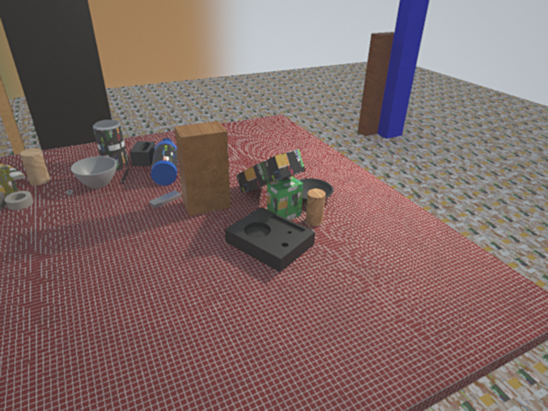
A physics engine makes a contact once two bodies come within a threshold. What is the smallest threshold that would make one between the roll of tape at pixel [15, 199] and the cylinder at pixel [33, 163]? approximately 6 centimetres
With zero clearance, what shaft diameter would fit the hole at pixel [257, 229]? approximately 5 centimetres
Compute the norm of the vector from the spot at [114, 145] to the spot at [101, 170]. approximately 7 centimetres
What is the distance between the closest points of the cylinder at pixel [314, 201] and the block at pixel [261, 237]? approximately 5 centimetres
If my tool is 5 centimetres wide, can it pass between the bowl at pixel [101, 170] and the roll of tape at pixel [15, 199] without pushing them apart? yes
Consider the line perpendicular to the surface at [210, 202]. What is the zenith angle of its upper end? approximately 90 degrees
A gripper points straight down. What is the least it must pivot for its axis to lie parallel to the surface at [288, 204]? approximately 0 degrees
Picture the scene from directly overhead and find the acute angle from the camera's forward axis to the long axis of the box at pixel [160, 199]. approximately 41 degrees
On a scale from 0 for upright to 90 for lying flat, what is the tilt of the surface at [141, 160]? approximately 0 degrees
